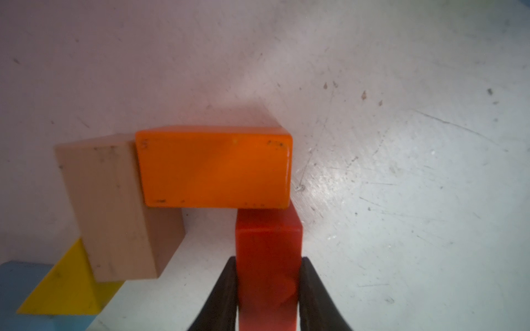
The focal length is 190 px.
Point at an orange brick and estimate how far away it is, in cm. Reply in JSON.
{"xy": [207, 167], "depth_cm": 7.2}
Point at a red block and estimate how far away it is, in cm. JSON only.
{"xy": [267, 229], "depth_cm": 7.5}
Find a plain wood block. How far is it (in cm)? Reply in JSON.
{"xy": [131, 235], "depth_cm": 8.0}
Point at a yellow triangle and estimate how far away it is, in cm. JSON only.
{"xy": [67, 293], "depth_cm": 8.7}
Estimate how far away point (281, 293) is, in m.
0.082
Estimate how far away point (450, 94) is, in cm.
9.5
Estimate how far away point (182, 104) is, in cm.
9.4
